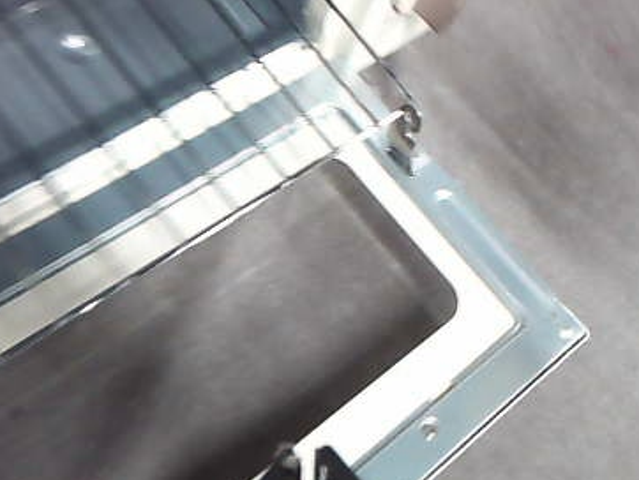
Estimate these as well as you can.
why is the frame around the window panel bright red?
It's not red, it's whitish and silver.
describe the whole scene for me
An oven-like appliance is seen at an angle with its door lowered, showing a pale frame around a dark see-through window. A wire rack runs across the upper left over a dark bluish interior. The background is a plain, blurry grey-brown surface, and dark gripper tips show at the bottom edge.
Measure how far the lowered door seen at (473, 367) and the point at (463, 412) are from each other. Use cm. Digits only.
2.0
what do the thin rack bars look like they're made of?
Metal wire, by the look of it.
